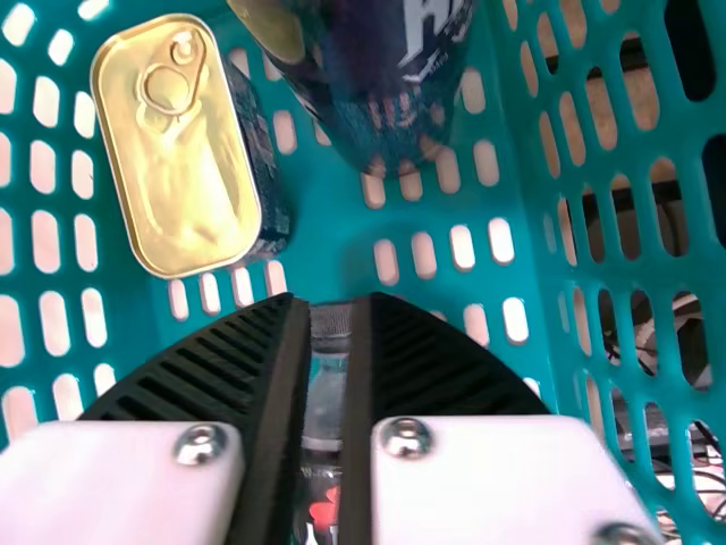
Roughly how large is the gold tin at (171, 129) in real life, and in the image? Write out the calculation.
True span ~ 9.8 cm
Edge pixels: (144, 23), (207, 270)
Span in pixels = sqrt((207 - 144)**2 + (270 - 23)**2) = 255 px
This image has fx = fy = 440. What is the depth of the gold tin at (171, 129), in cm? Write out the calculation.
Depth = focal length * true span / span in pixels = 440 * 9.8 / 255 = 16.9 cm
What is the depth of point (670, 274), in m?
0.114
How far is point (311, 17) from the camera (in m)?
0.075
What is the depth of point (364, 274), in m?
0.213
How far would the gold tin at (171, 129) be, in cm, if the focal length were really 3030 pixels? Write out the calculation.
Depth = focal length * true span / span in pixels = 3030 * 9.8 / 255 = 116.4 cm
